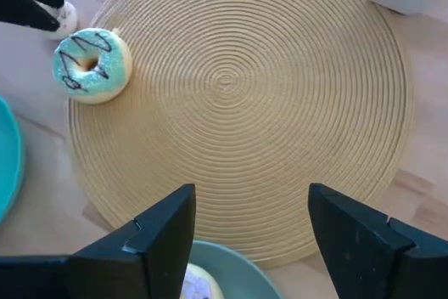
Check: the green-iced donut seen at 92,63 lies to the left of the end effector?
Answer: yes
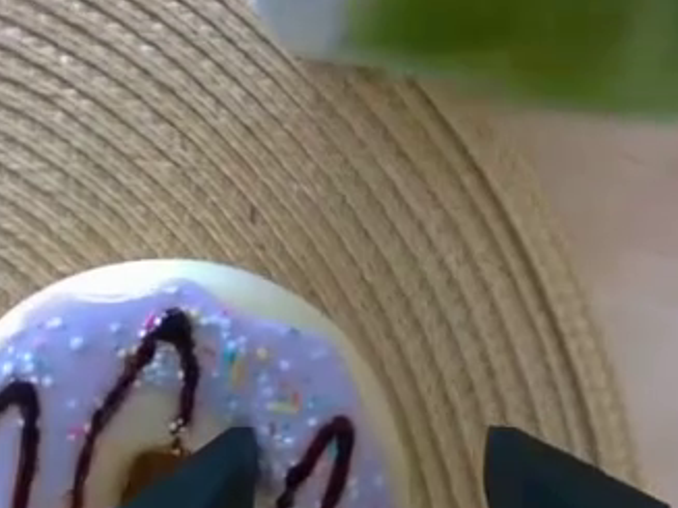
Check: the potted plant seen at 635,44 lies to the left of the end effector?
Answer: no
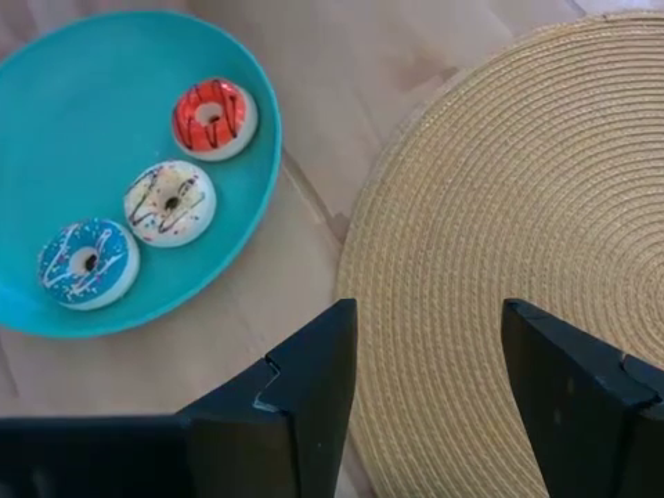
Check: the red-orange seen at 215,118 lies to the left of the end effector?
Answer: yes
